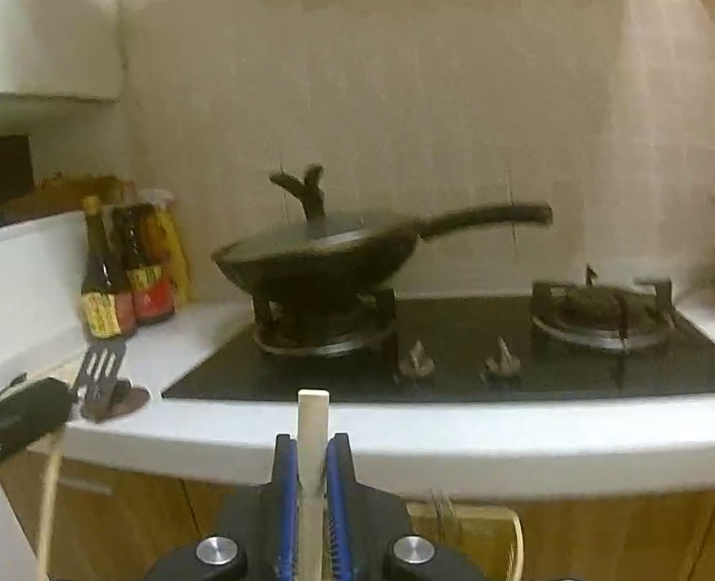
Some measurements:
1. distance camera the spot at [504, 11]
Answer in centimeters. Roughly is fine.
84 centimeters
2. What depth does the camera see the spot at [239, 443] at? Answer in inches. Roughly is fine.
19 inches
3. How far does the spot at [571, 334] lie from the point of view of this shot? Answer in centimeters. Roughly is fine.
64 centimeters
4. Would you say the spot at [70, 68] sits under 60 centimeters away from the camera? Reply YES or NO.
NO
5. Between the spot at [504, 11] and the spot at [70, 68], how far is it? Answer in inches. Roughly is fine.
34 inches
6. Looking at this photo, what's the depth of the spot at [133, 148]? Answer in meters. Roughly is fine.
1.07 meters
